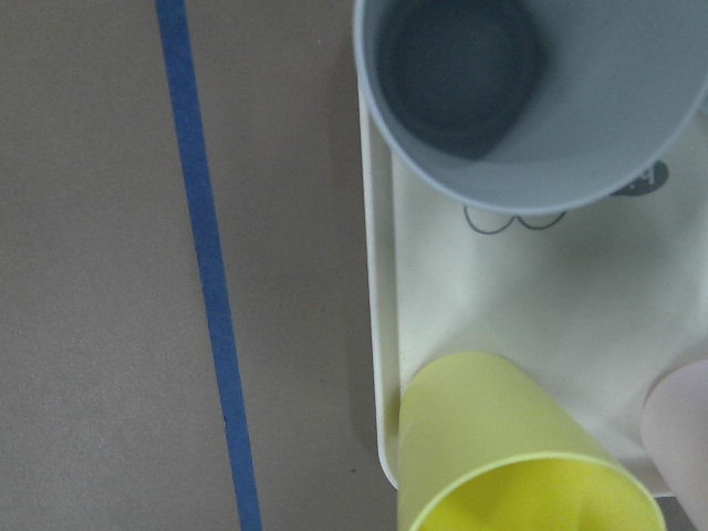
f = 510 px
which of pixel (378,366) and pixel (599,148) does the camera see from farther away
(A) pixel (599,148)
(B) pixel (378,366)
=> B
Please tell me the depth of pixel (33,315) as seen from the camera.
(A) 12.9 cm
(B) 20.5 cm
=> B
What's the depth of pixel (42,251) in this frame?
(A) 42.6 cm
(B) 19.8 cm
=> B
